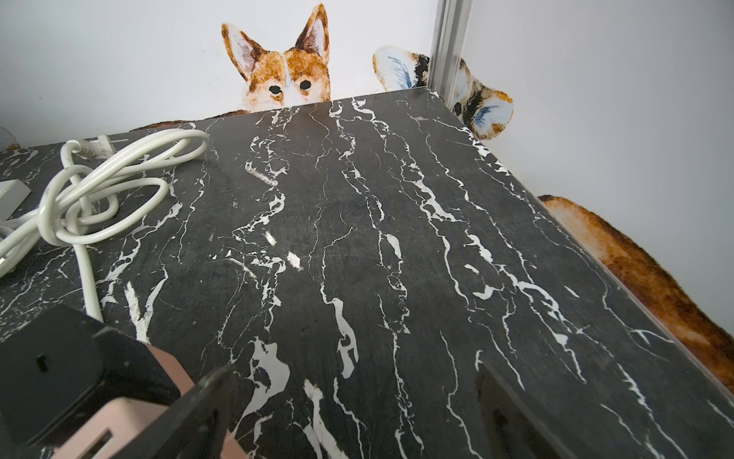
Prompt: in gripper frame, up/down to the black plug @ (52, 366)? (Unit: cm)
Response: Up 0.6 centimetres

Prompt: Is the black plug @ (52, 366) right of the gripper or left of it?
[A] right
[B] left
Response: [B] left

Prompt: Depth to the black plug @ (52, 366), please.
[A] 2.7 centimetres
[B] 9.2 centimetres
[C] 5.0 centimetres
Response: [B] 9.2 centimetres

